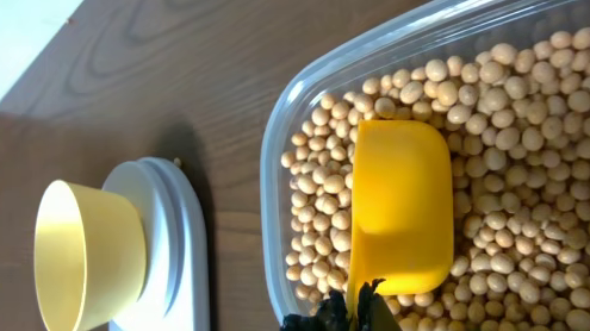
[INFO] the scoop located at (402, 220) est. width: 3.3 cm
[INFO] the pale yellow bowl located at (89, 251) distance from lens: 25.2 cm
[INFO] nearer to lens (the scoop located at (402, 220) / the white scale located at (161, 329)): The scoop
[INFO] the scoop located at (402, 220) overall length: 5.7 cm
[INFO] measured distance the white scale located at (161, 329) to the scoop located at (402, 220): 26.9 cm
